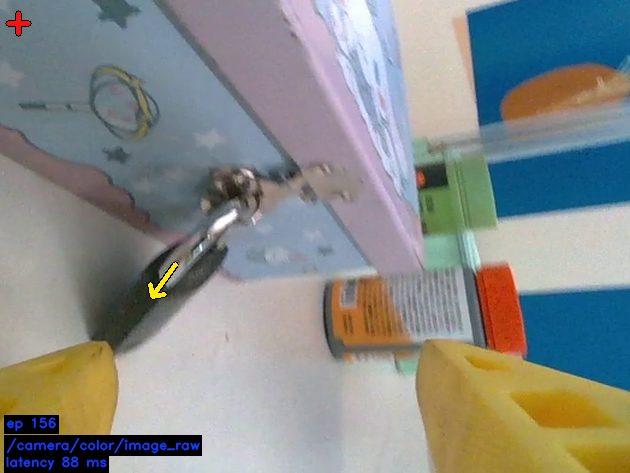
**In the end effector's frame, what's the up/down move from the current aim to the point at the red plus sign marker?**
About 6.3 centimetres up.

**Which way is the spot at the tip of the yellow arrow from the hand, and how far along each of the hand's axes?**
2.6 centimetres to the left, 0.2 centimetres up and 1.8 centimetres forward to reach the spot at the tip of the yellow arrow.

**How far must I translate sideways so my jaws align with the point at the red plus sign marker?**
3.8 centimetres to the left, approximately.

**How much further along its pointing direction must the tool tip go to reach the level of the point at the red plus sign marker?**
0.7 centimetres forward.

